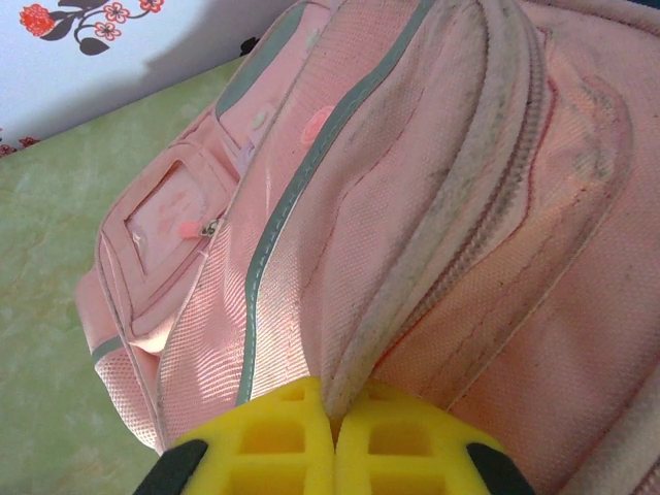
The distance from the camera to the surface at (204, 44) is 39.5 cm.
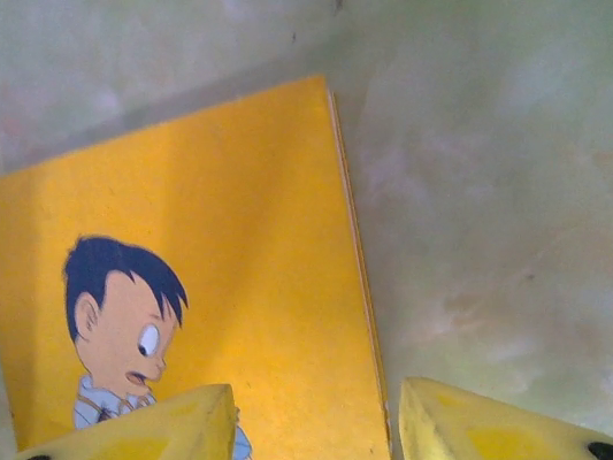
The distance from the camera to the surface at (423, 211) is 11.1 cm.
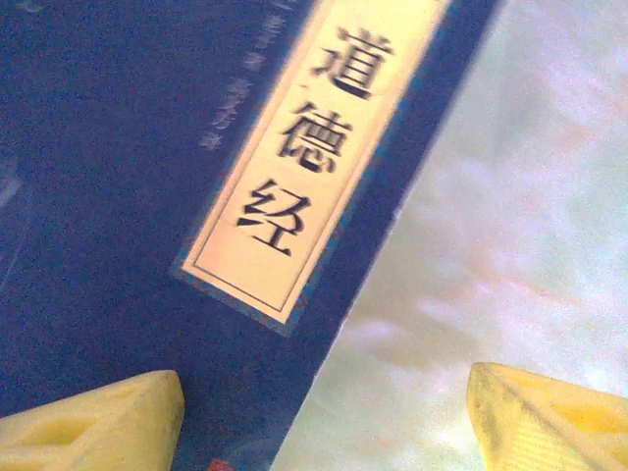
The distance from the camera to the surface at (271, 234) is 9.7 cm.
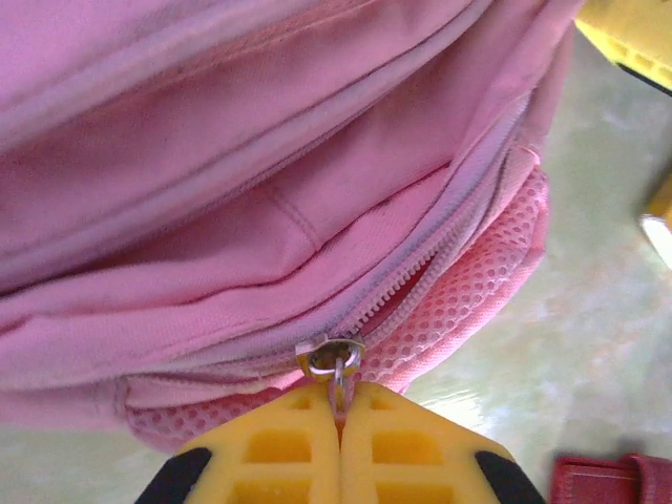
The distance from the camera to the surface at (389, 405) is 7.9 cm.
